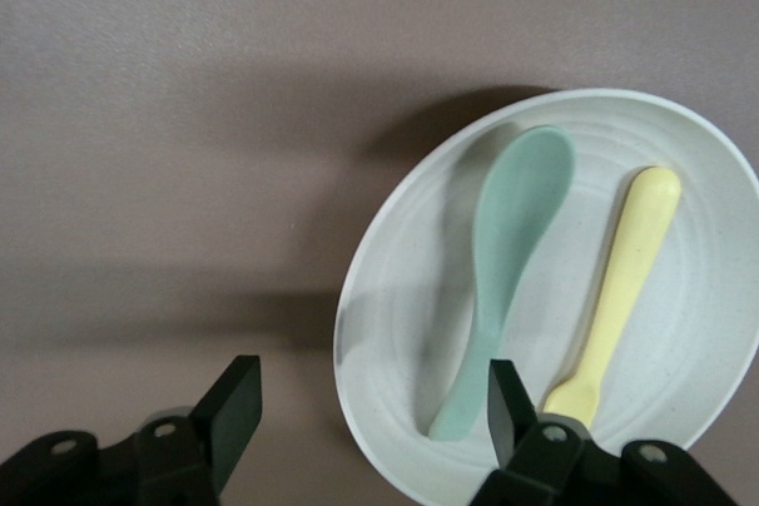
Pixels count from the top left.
- Euclidean distance to the plate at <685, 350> from fingertips: 171 millimeters.
- the spoon at <527, 183> left-right relation to gripper: Right.
- tool-frame up/down offset to the spoon at <527, 183>: Up by 71 millimeters.
- remaining end effector advance to the spoon at <527, 183>: 27 millimeters.
